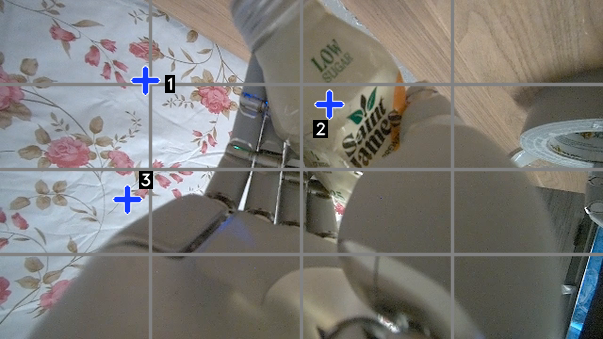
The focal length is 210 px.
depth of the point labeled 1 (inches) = 14
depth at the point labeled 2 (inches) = 3
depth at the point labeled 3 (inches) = 15
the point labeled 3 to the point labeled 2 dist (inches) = 17
